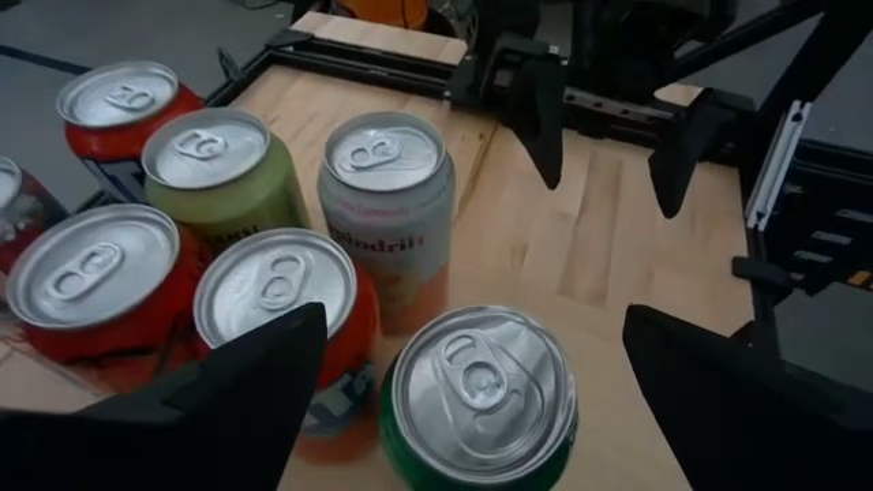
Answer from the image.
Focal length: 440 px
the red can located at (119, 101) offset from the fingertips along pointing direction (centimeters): 12.8
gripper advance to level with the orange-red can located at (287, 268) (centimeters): 5.0
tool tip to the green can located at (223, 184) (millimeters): 135
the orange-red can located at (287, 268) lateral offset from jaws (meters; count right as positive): -0.065
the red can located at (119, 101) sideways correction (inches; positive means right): -6.6
